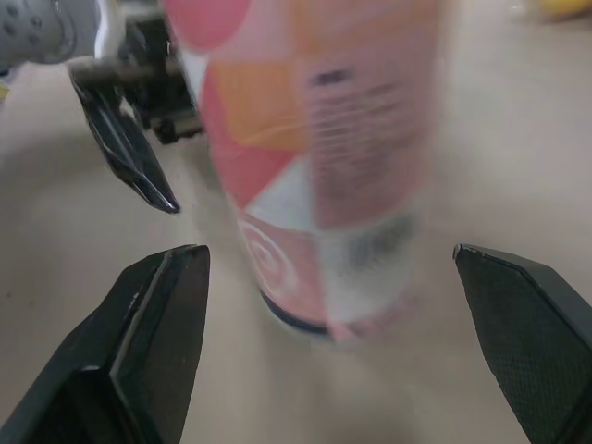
Out of the spot at (145,186) and the spot at (263,273), closest to the camera is the spot at (263,273).
The range offset of the spot at (31,79) beyond the spot at (346,243) is 34 cm.
In the depth comparison of the spot at (299,295) and the spot at (383,192), the closer one is the spot at (383,192).
The estimated depth of the spot at (350,339) from the camera is 13 cm.
